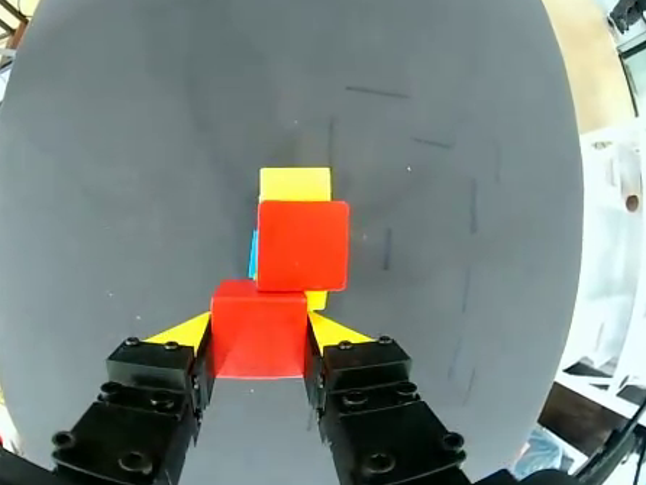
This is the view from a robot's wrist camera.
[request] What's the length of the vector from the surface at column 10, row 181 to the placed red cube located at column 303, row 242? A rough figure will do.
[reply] 28 cm
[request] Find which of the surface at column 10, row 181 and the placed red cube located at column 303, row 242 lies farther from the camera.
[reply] The surface at column 10, row 181
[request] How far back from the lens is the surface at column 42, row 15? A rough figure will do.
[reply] 15 cm
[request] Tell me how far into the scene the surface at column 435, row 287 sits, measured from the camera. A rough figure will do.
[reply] 24 cm
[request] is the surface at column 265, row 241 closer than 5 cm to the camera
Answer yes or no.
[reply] No
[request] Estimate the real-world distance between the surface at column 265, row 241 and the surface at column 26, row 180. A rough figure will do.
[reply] 25 cm
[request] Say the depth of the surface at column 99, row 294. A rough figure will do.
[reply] 19 cm
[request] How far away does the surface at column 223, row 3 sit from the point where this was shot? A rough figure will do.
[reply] 19 cm
